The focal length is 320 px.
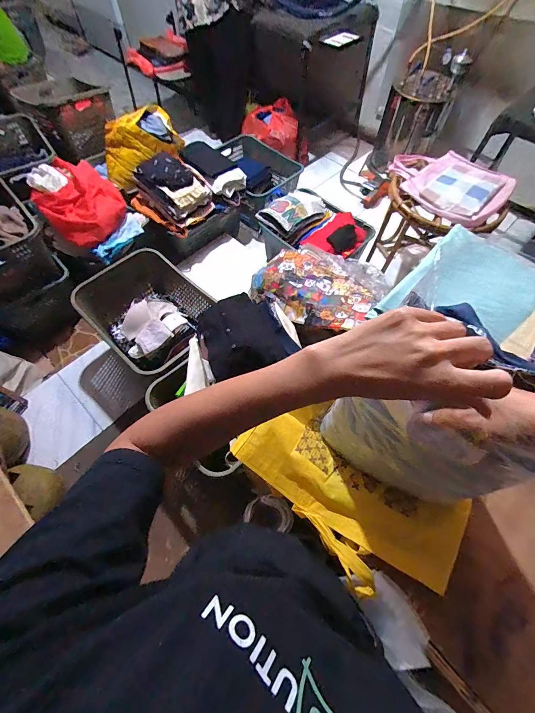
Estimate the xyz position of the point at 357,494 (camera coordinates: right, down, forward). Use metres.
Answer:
(0.159, 0.244, 0.572)

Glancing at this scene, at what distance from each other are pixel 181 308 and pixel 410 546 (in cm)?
134.2

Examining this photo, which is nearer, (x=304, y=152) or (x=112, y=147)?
(x=112, y=147)

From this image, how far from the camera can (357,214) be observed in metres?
2.20

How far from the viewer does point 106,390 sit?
1.52 m

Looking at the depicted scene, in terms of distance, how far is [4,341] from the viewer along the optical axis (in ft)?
5.07

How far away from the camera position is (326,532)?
520mm

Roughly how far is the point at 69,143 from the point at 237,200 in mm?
1095

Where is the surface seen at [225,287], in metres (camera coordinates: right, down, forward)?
(-0.278, -0.455, 2.141)

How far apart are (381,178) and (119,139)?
5.564 feet

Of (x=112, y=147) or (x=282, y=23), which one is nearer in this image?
(x=112, y=147)

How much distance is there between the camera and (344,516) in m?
0.55

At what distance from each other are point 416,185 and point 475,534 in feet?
4.74

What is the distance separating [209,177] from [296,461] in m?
1.90

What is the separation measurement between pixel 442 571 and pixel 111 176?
227.7 cm

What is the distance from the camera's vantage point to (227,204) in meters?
1.80

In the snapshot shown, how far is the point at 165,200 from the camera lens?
1.57m

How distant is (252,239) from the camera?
2107mm

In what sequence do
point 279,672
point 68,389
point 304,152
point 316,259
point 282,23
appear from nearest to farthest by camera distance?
point 279,672, point 316,259, point 68,389, point 282,23, point 304,152

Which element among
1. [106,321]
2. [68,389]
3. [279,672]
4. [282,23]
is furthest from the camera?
[282,23]

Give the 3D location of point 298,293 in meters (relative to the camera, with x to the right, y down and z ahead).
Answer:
(0.111, -0.228, 1.167)

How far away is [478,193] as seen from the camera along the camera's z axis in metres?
1.47

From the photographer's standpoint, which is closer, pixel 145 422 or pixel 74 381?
pixel 145 422
